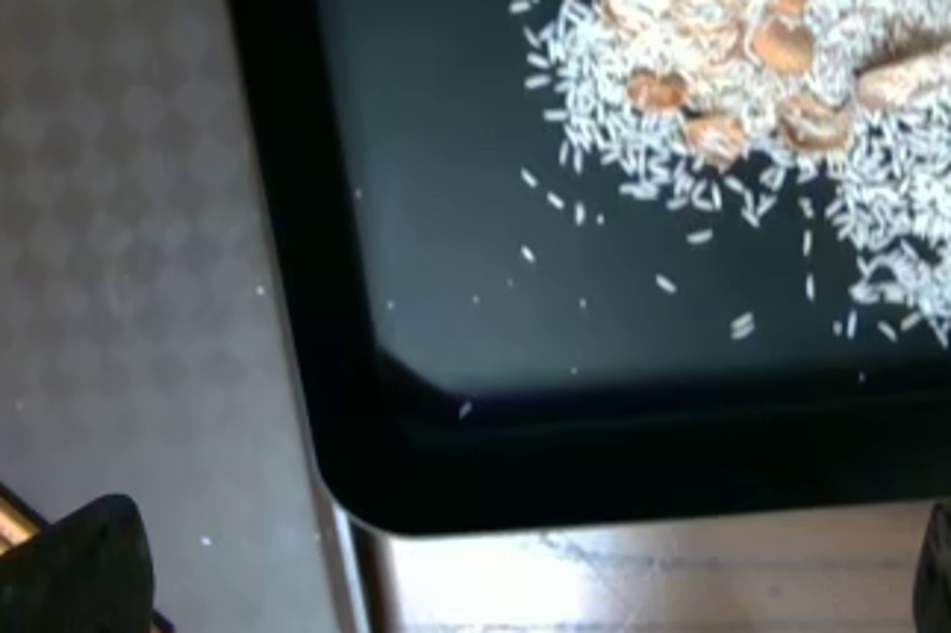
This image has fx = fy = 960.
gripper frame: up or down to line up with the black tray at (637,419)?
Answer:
down
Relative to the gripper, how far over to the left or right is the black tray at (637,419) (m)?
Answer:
right: 0.033 m
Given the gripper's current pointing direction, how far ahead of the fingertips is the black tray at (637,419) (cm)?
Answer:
15.9 cm
